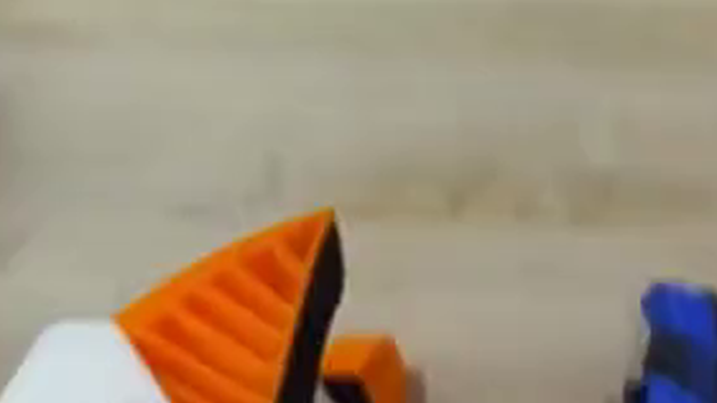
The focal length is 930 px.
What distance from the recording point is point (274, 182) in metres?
0.563

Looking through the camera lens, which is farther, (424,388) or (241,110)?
(241,110)

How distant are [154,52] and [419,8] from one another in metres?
0.174

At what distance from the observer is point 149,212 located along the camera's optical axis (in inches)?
22.29

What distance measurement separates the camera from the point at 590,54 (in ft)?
1.886

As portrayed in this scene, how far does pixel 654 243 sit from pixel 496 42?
180 mm

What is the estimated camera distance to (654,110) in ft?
1.770

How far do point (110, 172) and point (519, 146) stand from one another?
0.241 m

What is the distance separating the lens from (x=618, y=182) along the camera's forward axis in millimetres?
515

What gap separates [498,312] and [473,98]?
0.490 ft

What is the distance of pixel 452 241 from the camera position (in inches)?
20.29

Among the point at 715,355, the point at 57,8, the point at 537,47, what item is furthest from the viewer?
the point at 57,8

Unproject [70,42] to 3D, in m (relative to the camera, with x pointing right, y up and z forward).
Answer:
(-0.185, 0.106, 0.664)

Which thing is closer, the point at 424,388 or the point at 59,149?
the point at 424,388

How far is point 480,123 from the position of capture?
55.9cm

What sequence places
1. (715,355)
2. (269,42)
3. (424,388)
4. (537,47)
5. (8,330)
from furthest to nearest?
(269,42) > (537,47) > (8,330) > (424,388) > (715,355)

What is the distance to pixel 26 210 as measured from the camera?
1.918ft

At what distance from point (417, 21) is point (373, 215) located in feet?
0.506

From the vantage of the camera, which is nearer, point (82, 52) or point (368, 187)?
point (368, 187)

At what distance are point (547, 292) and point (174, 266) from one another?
0.204 metres

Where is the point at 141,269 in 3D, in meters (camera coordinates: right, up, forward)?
(-0.115, -0.037, 0.545)

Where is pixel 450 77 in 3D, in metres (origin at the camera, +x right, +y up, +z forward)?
(0.057, 0.078, 0.584)

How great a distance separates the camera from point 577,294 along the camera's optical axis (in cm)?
48.1
